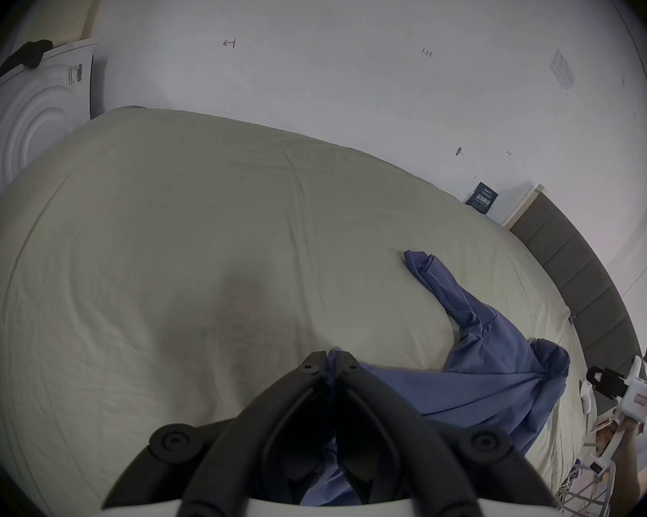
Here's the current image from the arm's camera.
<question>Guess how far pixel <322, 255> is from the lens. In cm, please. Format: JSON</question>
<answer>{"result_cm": 28.0}</answer>
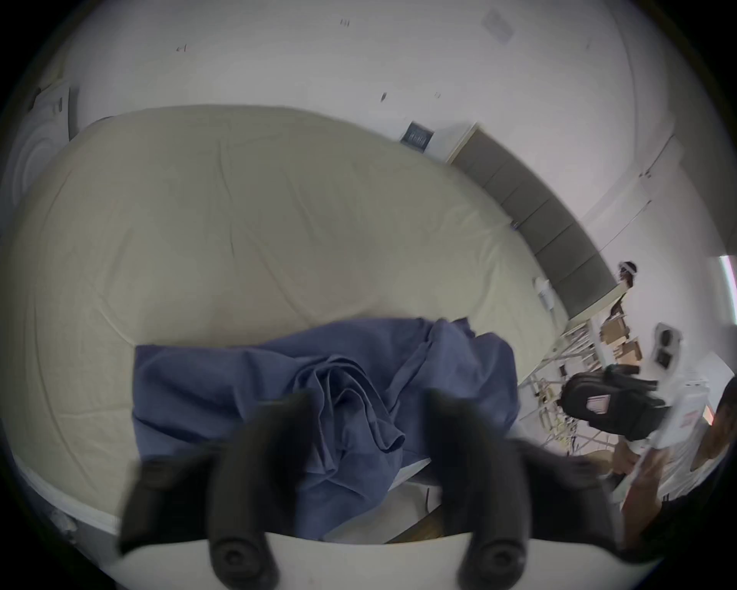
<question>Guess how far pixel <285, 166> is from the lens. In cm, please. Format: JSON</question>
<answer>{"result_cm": 36.9}</answer>
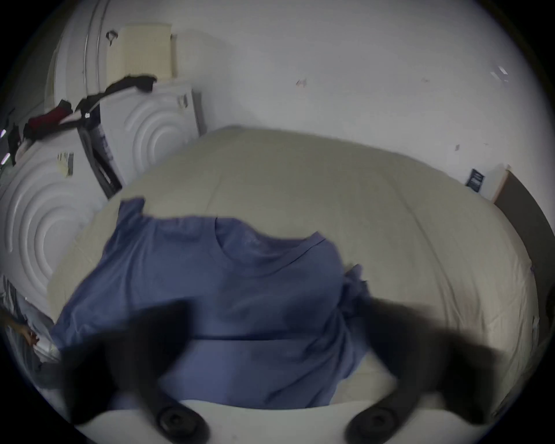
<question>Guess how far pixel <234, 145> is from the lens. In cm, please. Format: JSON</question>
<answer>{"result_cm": 53.5}</answer>
